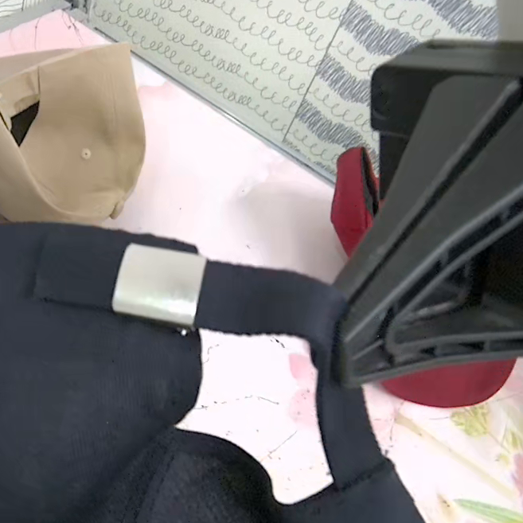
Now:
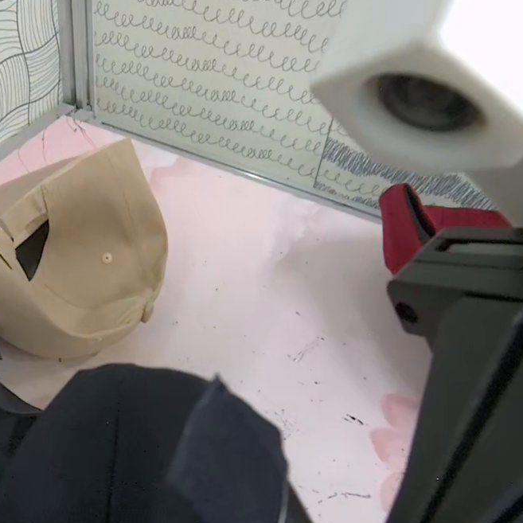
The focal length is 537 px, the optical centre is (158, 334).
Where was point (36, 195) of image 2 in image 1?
[32, 74]
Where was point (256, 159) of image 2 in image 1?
[235, 103]
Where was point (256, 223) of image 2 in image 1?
[225, 159]
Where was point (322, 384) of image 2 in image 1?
hidden
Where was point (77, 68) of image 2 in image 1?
out of view
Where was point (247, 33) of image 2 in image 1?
out of view
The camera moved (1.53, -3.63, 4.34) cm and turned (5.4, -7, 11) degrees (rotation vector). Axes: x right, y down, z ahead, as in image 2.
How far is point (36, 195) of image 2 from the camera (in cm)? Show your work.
Match in image 1: (32, 74)
Lens distortion: small, but non-square pixels can throw off triangulation
Depth by eye ≈ 41.2 cm
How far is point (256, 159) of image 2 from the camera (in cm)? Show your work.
Match in image 1: (235, 103)
Lens distortion: small, but non-square pixels can throw off triangulation
Depth by eye ≈ 69.6 cm
